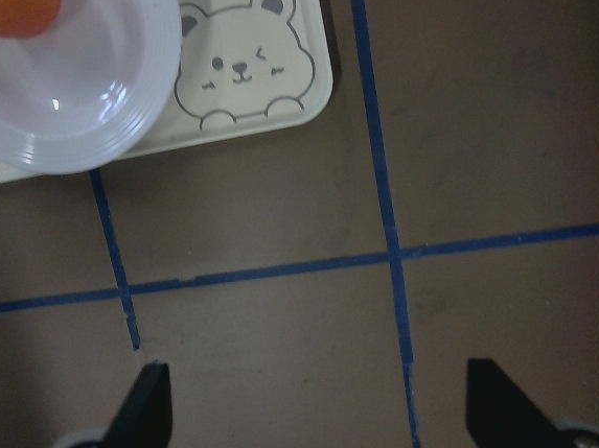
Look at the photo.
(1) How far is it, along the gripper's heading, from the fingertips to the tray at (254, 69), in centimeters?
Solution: 25
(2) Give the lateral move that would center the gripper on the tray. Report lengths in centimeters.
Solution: 3 left
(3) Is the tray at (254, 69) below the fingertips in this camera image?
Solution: no
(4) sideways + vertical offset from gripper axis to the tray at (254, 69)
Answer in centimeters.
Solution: 3 left; 13 up
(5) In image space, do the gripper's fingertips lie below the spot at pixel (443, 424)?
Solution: no
